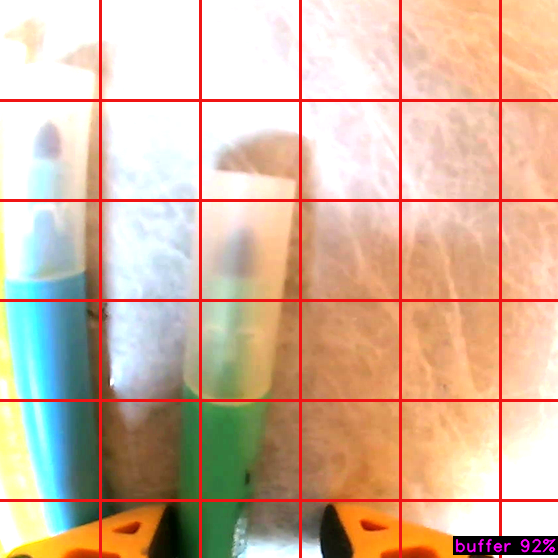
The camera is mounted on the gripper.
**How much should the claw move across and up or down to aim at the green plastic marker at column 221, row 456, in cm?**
left: 0.5, then up: 2.6

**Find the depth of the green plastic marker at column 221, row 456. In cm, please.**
7.3

